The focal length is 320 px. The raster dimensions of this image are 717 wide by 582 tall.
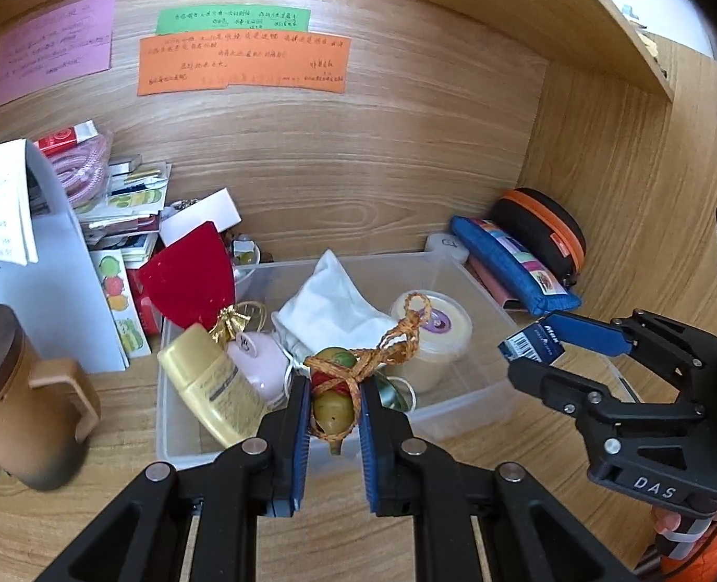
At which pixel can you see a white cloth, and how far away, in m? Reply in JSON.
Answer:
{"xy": [330, 301], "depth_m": 0.234}

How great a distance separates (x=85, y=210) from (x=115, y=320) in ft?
0.304

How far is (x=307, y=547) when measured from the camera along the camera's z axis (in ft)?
0.486

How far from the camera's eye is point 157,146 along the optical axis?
244mm

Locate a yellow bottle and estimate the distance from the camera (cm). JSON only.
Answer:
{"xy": [216, 379], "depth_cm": 16.0}

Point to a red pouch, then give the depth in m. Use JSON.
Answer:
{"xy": [191, 275], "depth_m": 0.197}

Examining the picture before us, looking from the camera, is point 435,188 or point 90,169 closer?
point 90,169

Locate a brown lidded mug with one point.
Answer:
(7, 400)

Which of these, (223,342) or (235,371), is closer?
(235,371)

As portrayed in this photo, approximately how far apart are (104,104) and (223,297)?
231 millimetres

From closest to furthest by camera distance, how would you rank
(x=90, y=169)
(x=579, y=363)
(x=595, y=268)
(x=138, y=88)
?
1. (x=90, y=169)
2. (x=138, y=88)
3. (x=579, y=363)
4. (x=595, y=268)

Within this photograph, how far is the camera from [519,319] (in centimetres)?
37.8

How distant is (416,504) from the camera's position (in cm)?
6.3

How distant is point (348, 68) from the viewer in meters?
0.275

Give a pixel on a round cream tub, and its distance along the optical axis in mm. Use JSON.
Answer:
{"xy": [433, 332], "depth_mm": 231}

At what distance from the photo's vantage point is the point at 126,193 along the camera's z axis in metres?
0.193

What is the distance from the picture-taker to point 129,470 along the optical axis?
156 mm

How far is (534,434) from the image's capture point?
0.240 m

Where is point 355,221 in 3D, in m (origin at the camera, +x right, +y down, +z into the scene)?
(-0.003, -0.087, 0.397)

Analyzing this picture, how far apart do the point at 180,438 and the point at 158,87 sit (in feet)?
0.961

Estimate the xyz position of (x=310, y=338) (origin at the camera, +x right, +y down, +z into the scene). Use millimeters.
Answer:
(-33, 33, 216)

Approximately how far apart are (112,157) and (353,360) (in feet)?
0.992

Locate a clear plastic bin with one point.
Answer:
(446, 411)
